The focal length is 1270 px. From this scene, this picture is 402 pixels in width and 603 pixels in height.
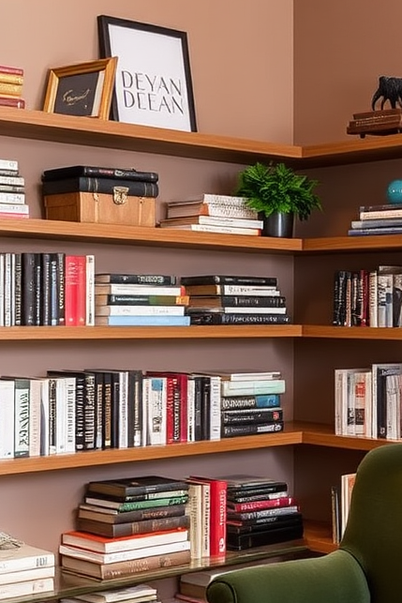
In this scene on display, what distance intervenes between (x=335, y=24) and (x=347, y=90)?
0.83 ft

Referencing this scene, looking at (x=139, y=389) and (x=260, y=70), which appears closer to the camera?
(x=139, y=389)

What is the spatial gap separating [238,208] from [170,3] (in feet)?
2.48

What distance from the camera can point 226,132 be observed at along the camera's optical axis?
15.3 ft

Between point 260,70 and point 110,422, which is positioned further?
point 260,70

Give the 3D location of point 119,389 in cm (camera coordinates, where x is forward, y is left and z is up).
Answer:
(399, 25, -28)

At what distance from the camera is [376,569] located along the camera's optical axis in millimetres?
3307

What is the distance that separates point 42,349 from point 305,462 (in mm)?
1251

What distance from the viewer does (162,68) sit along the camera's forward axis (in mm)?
4415

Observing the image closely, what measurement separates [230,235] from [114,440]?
0.82 meters

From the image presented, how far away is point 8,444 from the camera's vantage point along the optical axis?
3733 millimetres

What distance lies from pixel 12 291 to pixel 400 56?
1678 mm

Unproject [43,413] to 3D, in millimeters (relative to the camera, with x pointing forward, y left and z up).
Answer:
(3813, 468, -333)

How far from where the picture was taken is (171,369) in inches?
175

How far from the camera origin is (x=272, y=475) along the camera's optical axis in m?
4.76

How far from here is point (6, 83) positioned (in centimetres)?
372

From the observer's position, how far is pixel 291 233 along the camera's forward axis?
4558 mm

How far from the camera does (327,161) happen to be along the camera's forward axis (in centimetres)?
464

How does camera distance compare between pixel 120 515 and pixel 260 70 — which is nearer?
pixel 120 515

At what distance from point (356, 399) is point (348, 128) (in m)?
0.94

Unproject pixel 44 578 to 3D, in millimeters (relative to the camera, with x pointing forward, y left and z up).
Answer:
(3731, 459, -812)
